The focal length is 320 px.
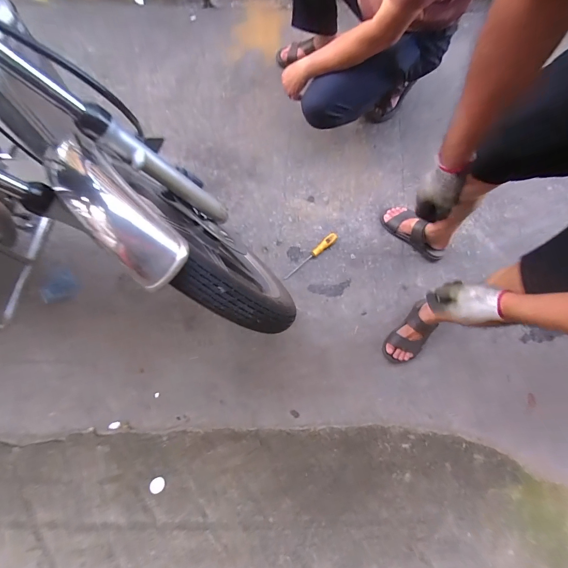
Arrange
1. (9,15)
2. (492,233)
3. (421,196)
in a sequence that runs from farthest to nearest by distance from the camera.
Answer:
(492,233), (9,15), (421,196)

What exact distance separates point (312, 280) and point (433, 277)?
0.442 metres

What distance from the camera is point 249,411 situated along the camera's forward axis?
103.6cm

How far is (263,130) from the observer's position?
4.622ft

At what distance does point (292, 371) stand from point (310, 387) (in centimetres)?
7.8

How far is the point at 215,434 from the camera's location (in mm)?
1002

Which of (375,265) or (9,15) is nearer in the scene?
(9,15)

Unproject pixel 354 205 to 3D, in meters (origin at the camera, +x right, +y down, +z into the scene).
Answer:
(0.279, -0.311, 1.278)

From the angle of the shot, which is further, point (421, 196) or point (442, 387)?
point (442, 387)

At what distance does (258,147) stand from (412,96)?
683 millimetres

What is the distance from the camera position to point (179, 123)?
142.2 centimetres

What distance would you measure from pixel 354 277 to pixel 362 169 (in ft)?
1.545

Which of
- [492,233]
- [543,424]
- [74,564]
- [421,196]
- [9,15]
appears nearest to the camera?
[421,196]

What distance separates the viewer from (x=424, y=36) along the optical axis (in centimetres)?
104.0

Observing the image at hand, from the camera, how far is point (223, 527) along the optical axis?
2.884 feet

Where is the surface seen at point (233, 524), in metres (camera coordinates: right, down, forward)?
(-0.141, 0.670, 0.883)

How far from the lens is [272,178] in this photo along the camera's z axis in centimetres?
132.7

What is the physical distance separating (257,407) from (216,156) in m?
1.023

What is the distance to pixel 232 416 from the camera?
102.7 centimetres

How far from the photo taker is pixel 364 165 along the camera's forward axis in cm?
133.1

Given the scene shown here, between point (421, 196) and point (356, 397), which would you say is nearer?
point (421, 196)

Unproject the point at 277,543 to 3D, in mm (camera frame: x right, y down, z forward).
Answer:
(-20, 705, 860)
